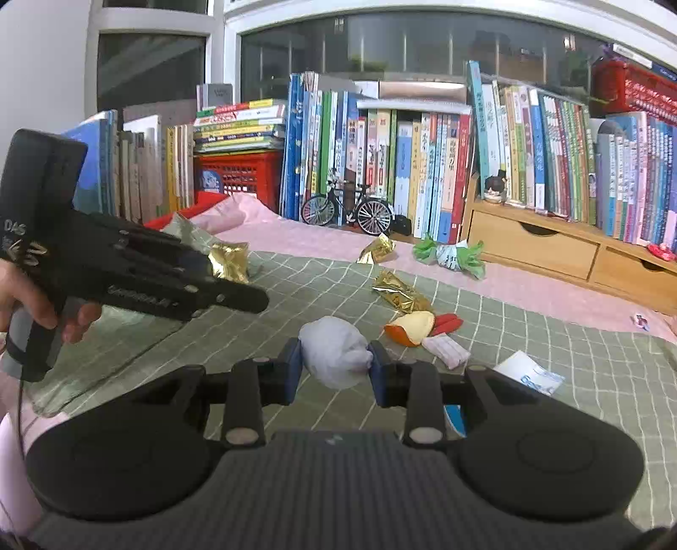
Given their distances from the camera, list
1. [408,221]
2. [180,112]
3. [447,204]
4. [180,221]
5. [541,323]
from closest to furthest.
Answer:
[541,323] < [180,221] < [447,204] < [408,221] < [180,112]

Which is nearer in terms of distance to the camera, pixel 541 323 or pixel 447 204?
pixel 541 323

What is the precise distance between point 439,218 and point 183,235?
0.438 m

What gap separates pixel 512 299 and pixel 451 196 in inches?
8.80

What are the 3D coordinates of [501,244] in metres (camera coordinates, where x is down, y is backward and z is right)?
(-0.043, -0.466, 0.273)

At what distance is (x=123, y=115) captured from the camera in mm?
588

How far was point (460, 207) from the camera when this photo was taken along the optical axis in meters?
0.483

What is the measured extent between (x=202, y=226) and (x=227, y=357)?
32.4cm

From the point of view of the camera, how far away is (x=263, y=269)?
42.0 cm

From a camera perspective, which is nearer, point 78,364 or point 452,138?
point 78,364

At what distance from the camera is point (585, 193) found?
41.0cm

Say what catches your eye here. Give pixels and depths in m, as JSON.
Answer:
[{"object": "crumpled tissue", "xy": [334, 356], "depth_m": 0.123}]

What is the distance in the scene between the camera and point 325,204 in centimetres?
59.2

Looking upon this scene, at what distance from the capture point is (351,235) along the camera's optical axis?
1.829ft

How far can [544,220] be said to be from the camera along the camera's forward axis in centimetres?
42.0

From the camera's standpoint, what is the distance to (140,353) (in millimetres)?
260

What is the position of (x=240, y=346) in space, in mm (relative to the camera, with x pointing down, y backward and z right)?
(72, -284, -90)

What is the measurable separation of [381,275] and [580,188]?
40.6cm
